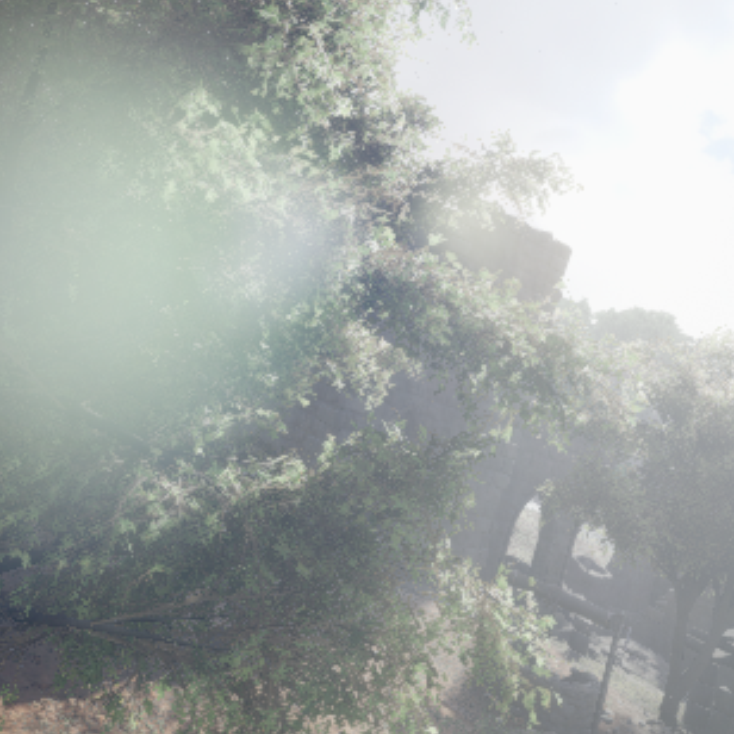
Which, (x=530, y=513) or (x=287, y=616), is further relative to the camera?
(x=530, y=513)

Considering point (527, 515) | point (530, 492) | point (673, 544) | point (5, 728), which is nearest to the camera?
point (5, 728)

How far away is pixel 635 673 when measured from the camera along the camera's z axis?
83.9 feet

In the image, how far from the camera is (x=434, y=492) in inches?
172

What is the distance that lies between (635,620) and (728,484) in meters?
16.2

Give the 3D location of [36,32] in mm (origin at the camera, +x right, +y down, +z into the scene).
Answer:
(-1221, -1248, 2681)

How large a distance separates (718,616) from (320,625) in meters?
15.3

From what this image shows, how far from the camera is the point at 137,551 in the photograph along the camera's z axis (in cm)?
413

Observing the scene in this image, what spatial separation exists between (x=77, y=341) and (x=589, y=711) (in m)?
11.8

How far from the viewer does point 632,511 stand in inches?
600

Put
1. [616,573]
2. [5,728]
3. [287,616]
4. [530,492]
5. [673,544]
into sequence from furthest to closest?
[616,573]
[530,492]
[673,544]
[5,728]
[287,616]

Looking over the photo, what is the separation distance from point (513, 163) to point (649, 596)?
1102 inches

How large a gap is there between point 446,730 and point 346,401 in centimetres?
835

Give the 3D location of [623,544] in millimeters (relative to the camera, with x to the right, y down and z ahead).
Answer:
(5122, 3336, 15904)

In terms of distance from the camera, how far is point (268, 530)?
397cm

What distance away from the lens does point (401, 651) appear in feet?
11.7

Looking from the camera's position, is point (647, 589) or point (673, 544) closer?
point (673, 544)

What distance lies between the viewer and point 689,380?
15462 millimetres

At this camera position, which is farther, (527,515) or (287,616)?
(527,515)

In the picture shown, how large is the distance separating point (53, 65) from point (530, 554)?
36614 mm

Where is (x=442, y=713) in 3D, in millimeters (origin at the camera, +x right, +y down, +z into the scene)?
(1112, 4773, 12030)

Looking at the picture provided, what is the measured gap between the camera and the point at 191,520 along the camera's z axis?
392cm

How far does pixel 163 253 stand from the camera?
140 inches
